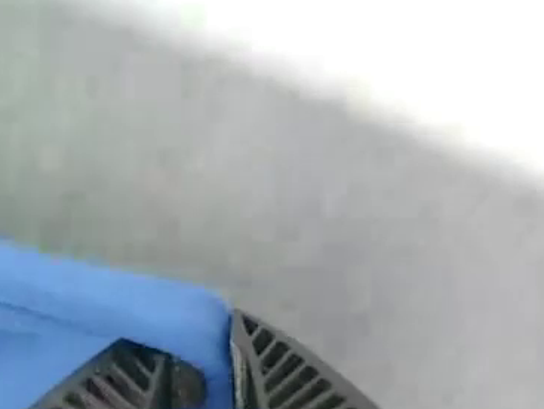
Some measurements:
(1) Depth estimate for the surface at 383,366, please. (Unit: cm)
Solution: It's about 40.0 cm away.
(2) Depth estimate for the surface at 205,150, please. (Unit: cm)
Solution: It's about 41.7 cm away.
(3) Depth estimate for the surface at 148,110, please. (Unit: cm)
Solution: It's about 41.3 cm away.
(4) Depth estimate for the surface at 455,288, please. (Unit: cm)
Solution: It's about 44.5 cm away.
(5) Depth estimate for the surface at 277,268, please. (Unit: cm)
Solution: It's about 40.0 cm away.
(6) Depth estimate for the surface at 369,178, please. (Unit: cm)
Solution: It's about 45.5 cm away.
